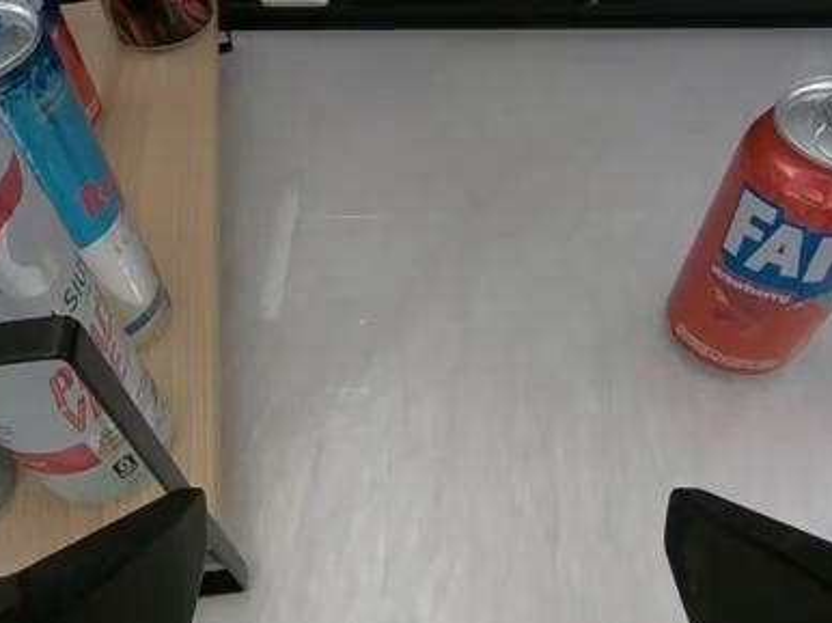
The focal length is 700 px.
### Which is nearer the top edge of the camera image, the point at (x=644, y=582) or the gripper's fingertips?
the gripper's fingertips

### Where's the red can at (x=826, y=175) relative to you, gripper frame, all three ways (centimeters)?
15.1 centimetres to the right / 4.5 centimetres up / 15.8 centimetres forward

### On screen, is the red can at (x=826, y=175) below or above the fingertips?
above

